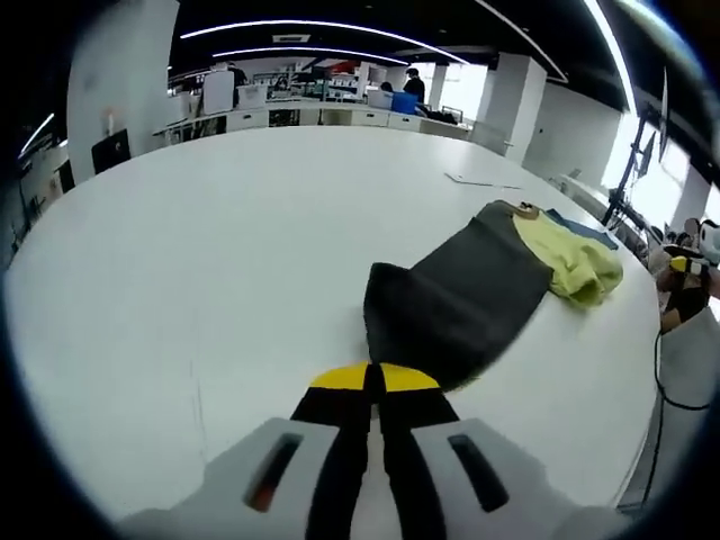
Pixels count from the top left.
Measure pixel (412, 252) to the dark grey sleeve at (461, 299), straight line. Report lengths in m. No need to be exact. 0.08 m
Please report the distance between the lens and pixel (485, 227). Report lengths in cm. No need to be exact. 31 cm
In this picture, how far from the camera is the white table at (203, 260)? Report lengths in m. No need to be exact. 0.19 m
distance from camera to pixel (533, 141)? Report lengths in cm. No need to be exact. 372 cm
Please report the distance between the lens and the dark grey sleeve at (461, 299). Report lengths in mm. 189 mm
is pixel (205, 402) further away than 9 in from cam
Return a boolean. false
